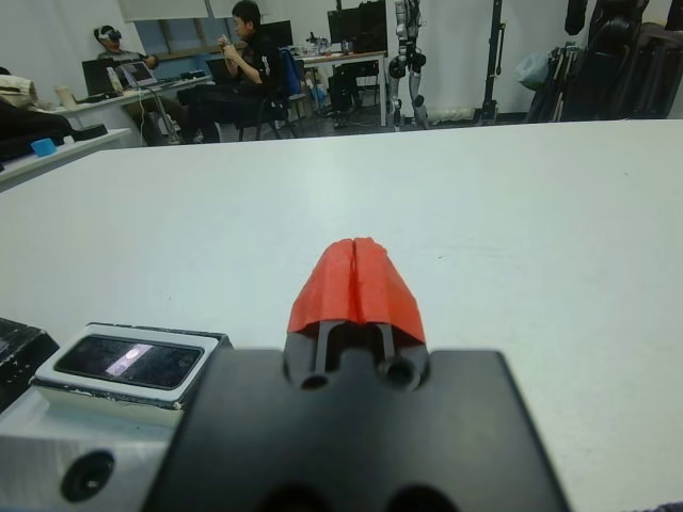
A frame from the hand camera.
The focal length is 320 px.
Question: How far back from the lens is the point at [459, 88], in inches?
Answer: about 108.0in

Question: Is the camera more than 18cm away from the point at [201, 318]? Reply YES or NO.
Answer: YES

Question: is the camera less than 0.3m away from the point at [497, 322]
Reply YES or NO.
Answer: YES

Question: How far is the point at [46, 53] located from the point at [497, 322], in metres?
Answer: about 3.723m

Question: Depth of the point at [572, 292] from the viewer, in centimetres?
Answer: about 21.1cm

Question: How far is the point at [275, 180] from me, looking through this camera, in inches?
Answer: about 19.2in

